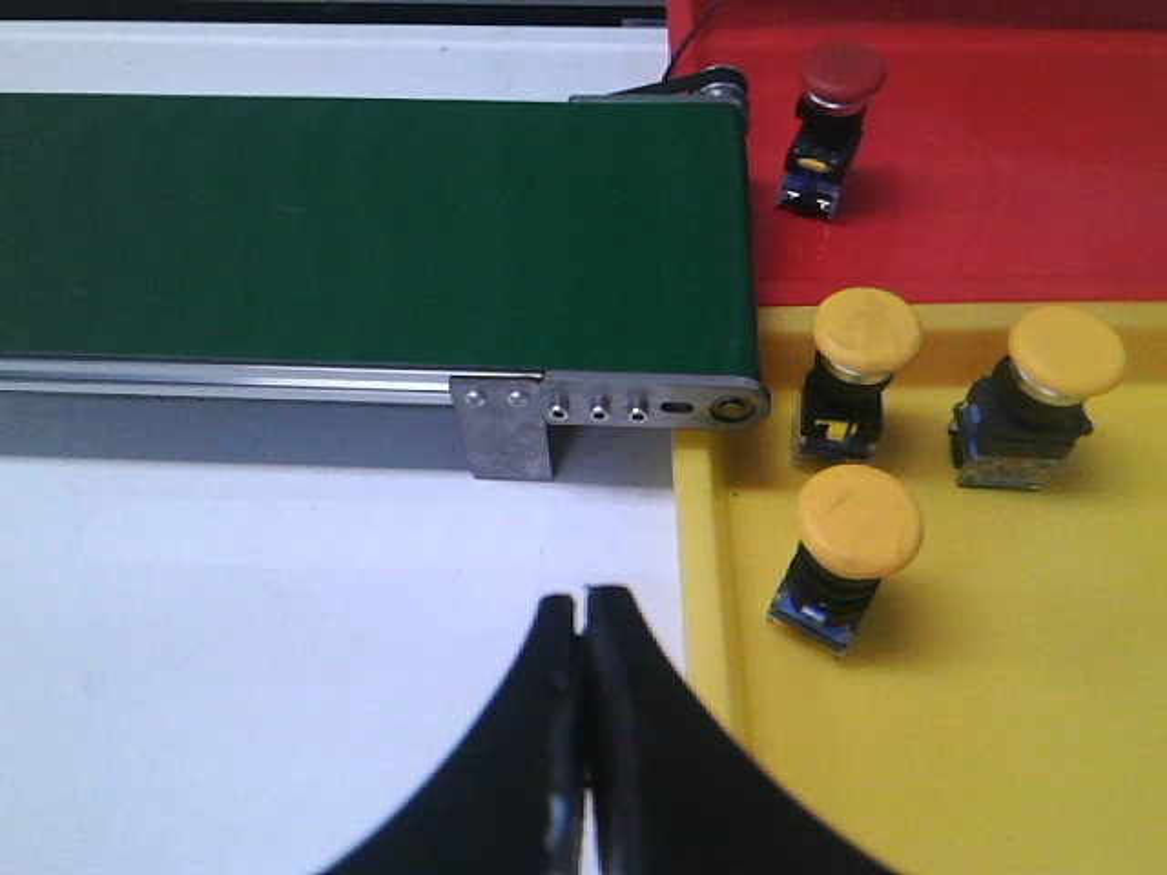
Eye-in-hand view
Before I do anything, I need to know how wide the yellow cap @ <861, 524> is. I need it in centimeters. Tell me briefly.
3.6 centimeters, roughly.
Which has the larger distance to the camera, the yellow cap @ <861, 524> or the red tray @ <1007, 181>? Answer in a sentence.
The red tray is further.
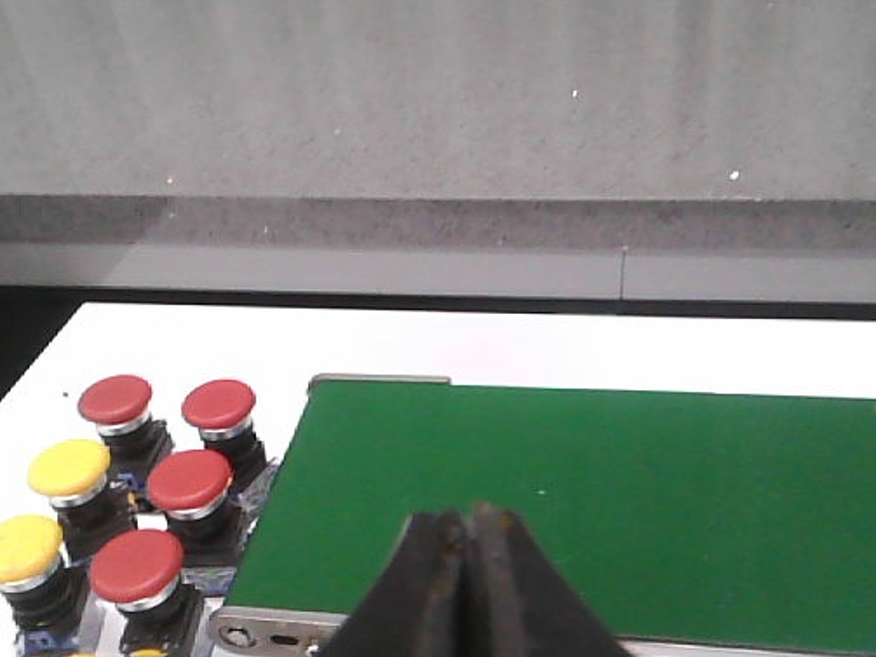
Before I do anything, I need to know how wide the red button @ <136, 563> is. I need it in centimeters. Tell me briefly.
3.8 centimeters, roughly.
